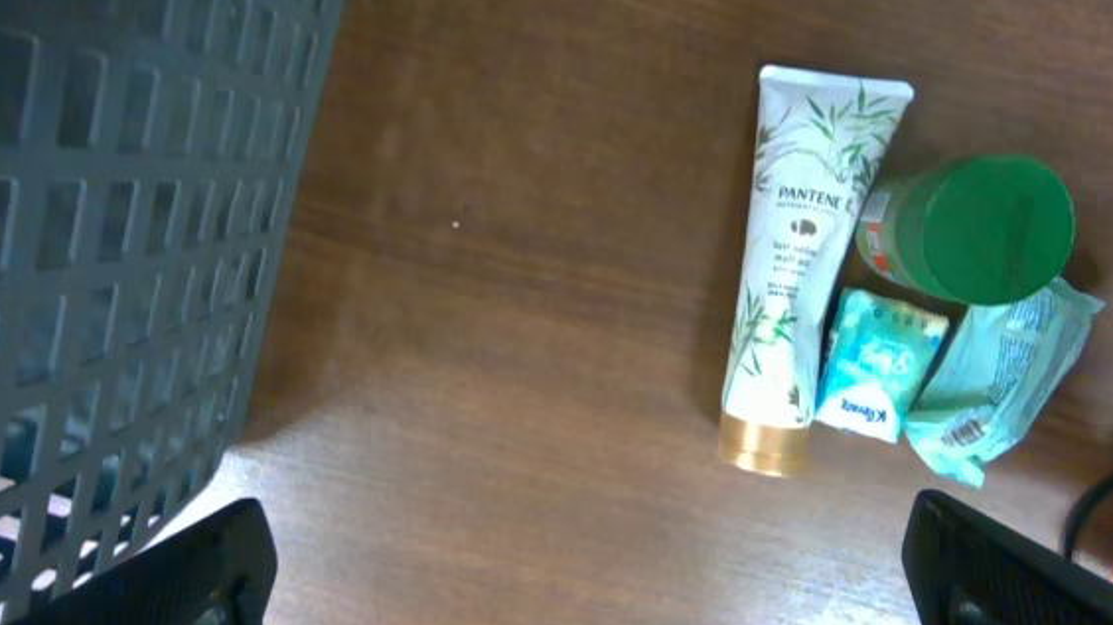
Once the picture is given a quarter turn to the right, is the tube @ (831, 115) positioned higher or lower than the pale green pouch @ (1015, 349)? Answer: Higher.
With x increasing to the right across the image, is the x-coordinate of the tube @ (831, 115) less than that of the pale green pouch @ (1015, 349)? Answer: Yes.
Where should a robot be, right or left of the green-lidded jar @ (967, 225), to pull it away from the side edge of the picture it's nearest? Answer: Left.
Compared with the spot now at the image centre, does the green-lidded jar @ (967, 225) slip out of the picture earlier or later when the camera turns right? Answer: Later.
